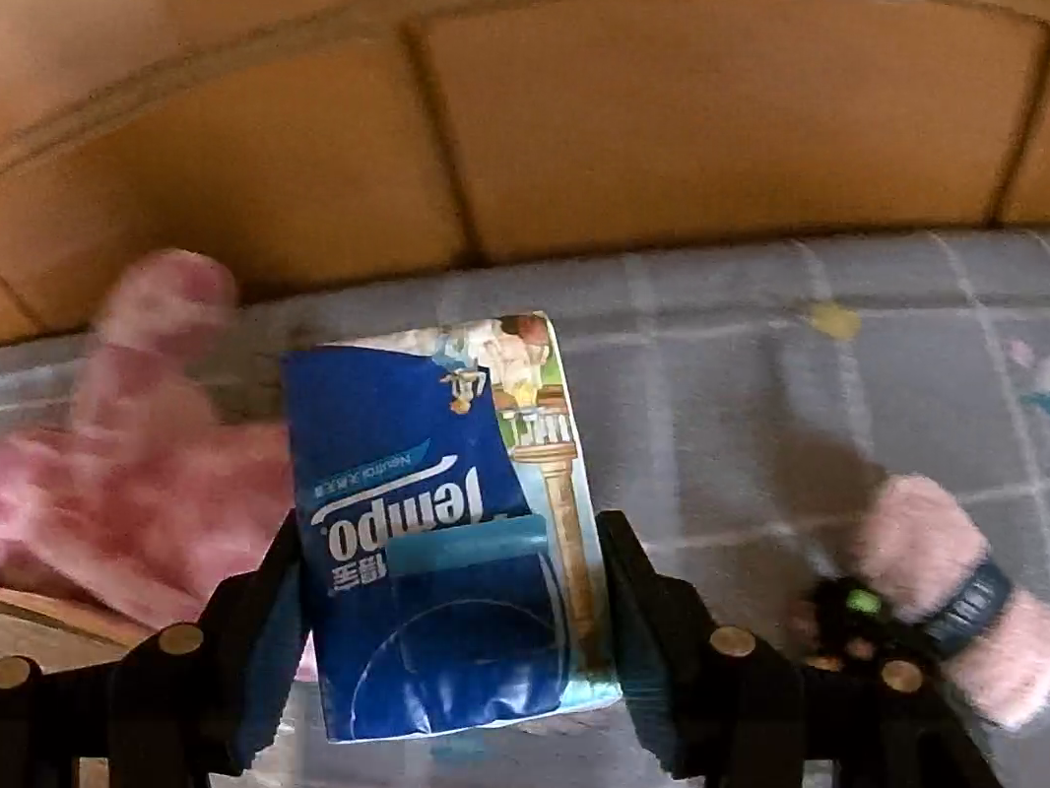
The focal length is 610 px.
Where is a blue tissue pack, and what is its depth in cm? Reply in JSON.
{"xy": [454, 568], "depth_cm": 9.7}
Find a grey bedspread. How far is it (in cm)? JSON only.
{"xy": [744, 430], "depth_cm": 25.6}
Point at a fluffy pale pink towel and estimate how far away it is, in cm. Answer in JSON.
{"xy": [919, 546], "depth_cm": 17.4}
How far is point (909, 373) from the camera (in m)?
0.247
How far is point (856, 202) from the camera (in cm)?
31.0
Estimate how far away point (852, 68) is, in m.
0.242
